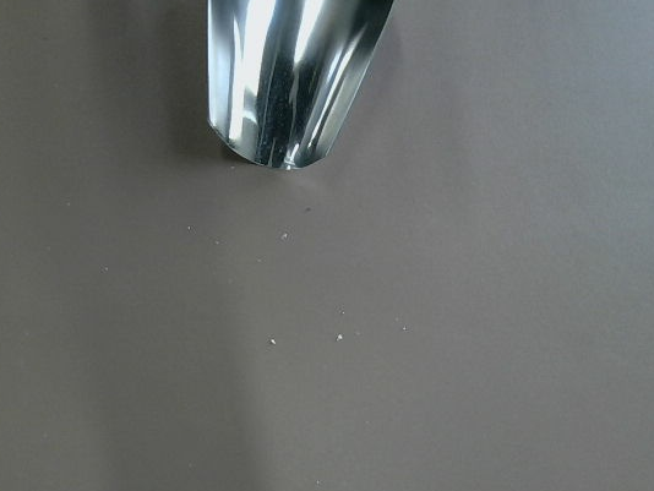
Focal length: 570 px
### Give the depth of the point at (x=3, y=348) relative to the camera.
Approximately 32.9 cm.

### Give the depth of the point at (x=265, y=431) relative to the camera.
Approximately 33.0 cm.

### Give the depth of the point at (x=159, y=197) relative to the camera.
Approximately 32.8 cm.

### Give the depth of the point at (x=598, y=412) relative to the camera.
Approximately 33.0 cm.

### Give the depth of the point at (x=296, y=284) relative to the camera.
Approximately 32.9 cm.

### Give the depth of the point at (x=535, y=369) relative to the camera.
Approximately 32.9 cm.

